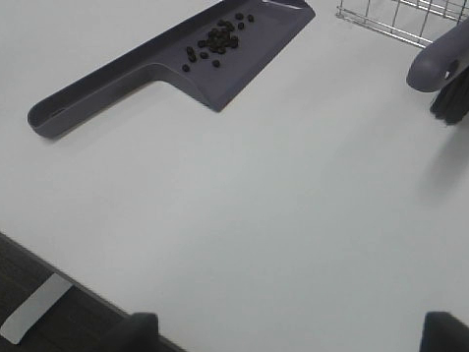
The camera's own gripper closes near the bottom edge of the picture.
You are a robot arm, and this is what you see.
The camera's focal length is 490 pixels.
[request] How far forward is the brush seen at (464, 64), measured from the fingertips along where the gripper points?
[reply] The brush seen at (464, 64) is 29.2 cm ahead.
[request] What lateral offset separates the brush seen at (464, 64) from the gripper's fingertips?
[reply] Should be 14.0 cm right.
